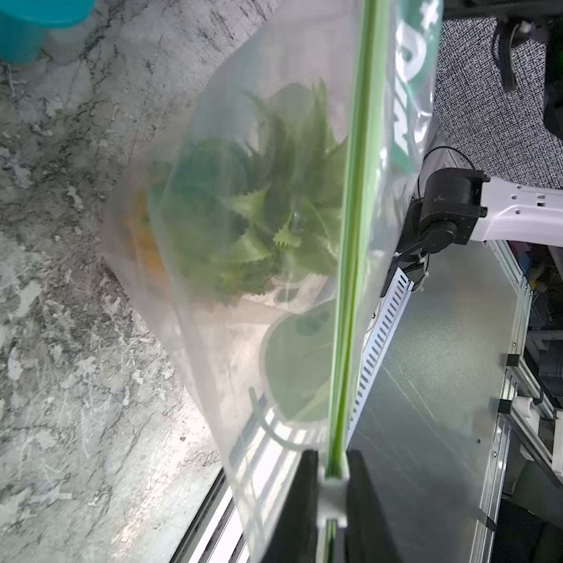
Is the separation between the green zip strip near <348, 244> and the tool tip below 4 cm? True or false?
false
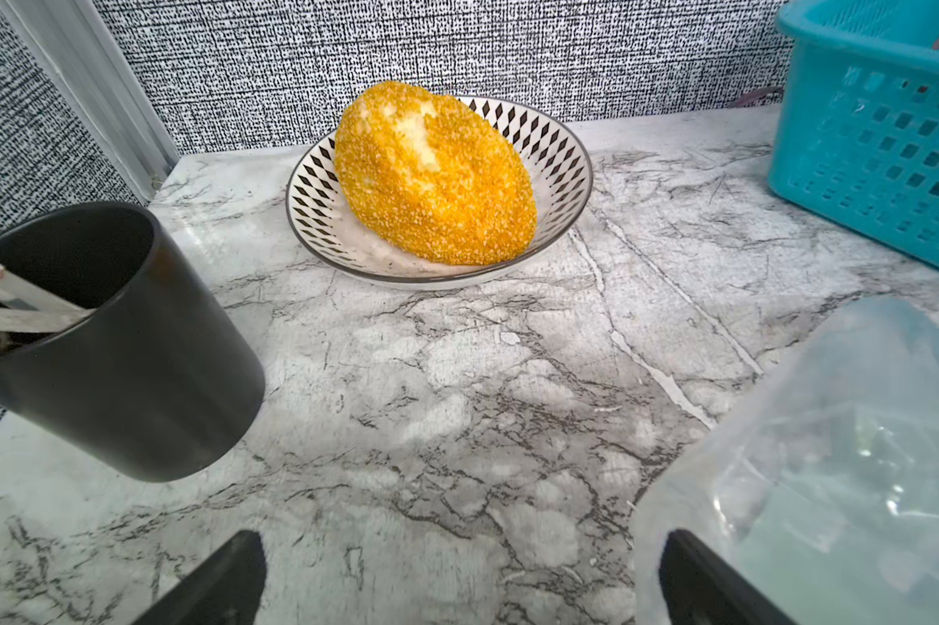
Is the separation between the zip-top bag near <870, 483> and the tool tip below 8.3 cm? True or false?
false
